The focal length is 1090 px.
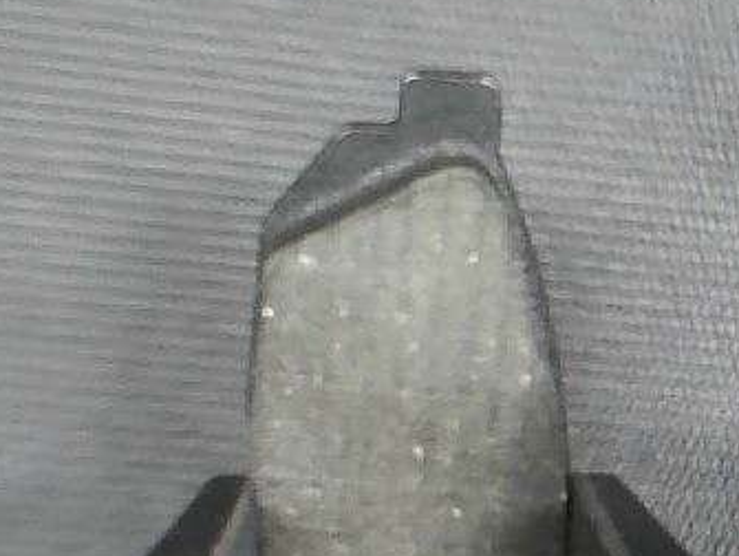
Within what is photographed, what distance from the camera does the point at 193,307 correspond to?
0.156m

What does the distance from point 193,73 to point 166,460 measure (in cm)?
5.5

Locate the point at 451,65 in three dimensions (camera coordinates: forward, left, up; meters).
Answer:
(0.152, -0.011, 0.030)

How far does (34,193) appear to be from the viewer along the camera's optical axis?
0.155 metres

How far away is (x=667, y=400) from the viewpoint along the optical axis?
15.6 cm

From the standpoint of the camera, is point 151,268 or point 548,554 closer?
point 548,554

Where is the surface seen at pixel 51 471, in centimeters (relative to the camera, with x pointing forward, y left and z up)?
(15.8, 4.5, -2.8)

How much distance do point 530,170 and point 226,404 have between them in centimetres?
5.5

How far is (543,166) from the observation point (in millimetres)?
154

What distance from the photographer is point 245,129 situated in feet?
0.501

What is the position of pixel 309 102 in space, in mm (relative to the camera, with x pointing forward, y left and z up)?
(151, 8, 24)

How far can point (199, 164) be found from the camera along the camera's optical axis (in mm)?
154

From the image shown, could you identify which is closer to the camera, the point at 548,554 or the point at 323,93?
the point at 548,554

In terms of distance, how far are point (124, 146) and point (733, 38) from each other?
0.087 m

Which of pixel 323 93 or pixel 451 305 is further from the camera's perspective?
pixel 323 93

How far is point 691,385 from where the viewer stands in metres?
0.156

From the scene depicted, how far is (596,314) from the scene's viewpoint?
0.155m

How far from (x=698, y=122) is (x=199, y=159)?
7.1 cm

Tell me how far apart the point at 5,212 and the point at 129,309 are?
0.022m

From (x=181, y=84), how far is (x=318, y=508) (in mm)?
68

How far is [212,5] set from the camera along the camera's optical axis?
0.498 feet
